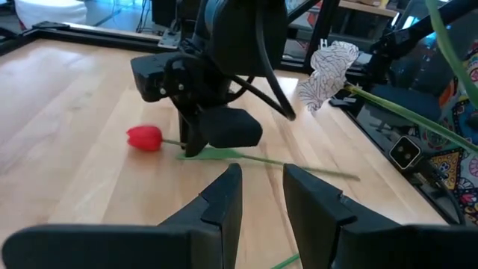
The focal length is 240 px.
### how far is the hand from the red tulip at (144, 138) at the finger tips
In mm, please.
252

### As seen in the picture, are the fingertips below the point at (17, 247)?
no

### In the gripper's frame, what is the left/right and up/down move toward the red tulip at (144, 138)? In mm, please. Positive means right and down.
-139, 55

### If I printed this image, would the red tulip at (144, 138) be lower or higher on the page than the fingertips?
higher

